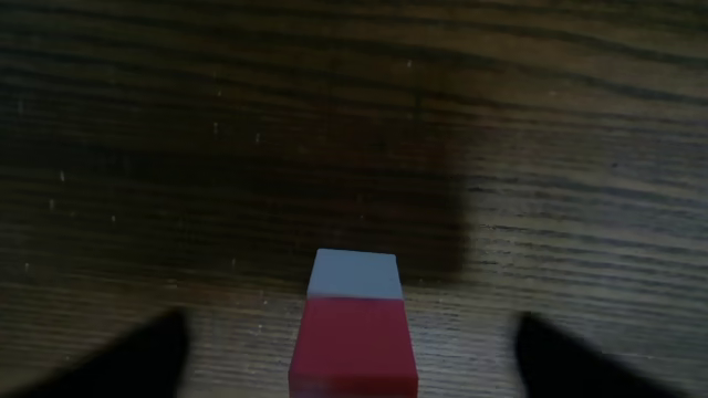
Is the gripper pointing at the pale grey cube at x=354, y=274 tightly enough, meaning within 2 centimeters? yes
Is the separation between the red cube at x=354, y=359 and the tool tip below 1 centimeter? no
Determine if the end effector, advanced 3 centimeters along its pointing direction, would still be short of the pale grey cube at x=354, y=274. no
